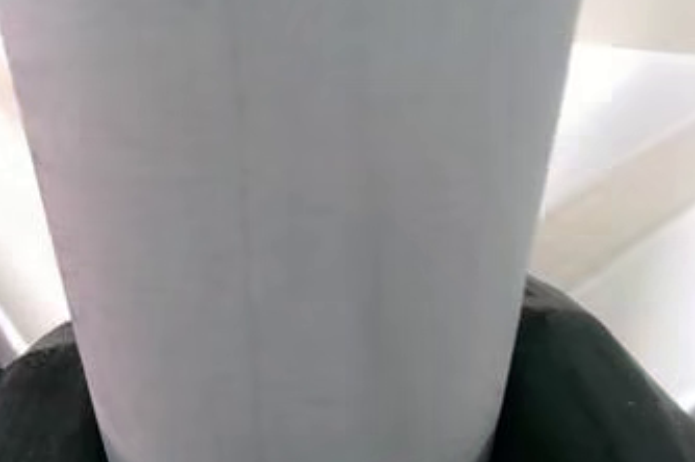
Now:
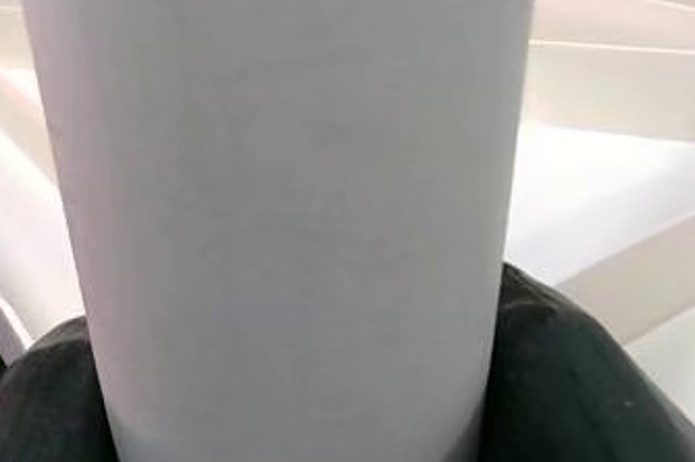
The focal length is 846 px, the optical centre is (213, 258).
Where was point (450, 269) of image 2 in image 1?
moved
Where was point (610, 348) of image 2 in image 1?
on the gripper
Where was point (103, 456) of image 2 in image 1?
on the gripper
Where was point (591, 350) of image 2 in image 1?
on the gripper
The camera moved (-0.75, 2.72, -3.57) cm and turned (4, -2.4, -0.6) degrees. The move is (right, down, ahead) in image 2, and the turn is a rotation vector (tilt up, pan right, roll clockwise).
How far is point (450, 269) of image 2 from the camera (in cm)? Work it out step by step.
Match in image 1: it moved, so can't triangulate
Depth ≈ 6.1 cm
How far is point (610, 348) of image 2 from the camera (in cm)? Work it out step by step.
Match in image 1: it moves with the camera, so can't triangulate
Depth ≈ 7.2 cm
